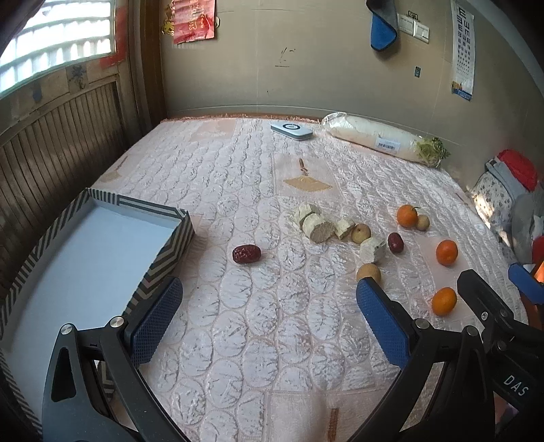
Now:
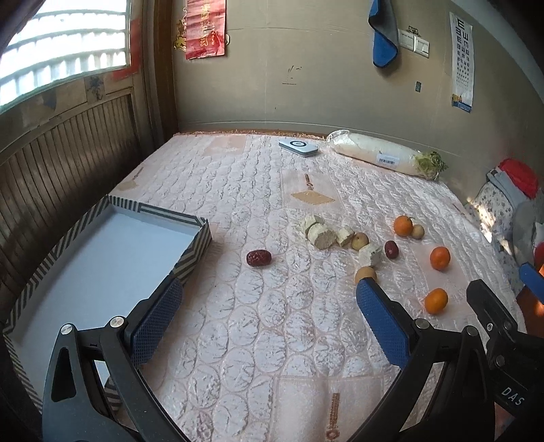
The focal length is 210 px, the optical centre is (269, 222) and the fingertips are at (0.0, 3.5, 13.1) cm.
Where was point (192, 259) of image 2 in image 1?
[171, 257]
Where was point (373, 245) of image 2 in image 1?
[376, 238]
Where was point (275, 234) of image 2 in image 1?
[265, 226]
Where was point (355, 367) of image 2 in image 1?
[356, 379]
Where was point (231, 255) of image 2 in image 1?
[215, 251]
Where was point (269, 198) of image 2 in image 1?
[259, 185]
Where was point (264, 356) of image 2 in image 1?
[254, 369]
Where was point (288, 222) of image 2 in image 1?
[281, 212]
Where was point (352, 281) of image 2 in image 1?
[353, 280]
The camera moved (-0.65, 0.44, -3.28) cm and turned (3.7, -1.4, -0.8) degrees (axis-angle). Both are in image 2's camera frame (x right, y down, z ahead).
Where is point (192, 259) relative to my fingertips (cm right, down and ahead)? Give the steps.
Match in image 1: (171, 257)
Lens distortion: too large to triangulate
Estimated depth ~ 22.4 cm
Right of the camera ~ -8.7 cm
Down from the camera ~ 4.2 cm
Offset = (right, down, depth) - fingertips = (-8.7, 4.2, 22.4) - (0.0, 3.5, 13.1) = (-8.7, 0.7, 9.3) cm
Between the fingers? no
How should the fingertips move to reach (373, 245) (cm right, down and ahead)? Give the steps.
Match in image 1: (376, 238)
Lens distortion: small
Corrected for the turn = (376, 238) rotated by (-3.7, 1.4, 0.8) degrees = (383, 254)
Shift in x = 383 - 373 = 10 px
Pixels from centre = 383 - 269 = 114 px
Depth = (focal length * move right - pixels from centre * move ahead) / shift = (210 * (-0.65) - 114 * (-3.28)) / 10 = (-136.5 - (-373.92)) / 10 = 237.42 / 10 = 23.7 cm
Right of the camera ~ 12.9 cm
Down from the camera ~ 2.9 cm
Offset = (right, down, depth) - fingertips = (12.9, 2.9, 23.7) - (0.0, 3.5, 13.1) = (12.9, -0.6, 10.6) cm
Between the fingers? no
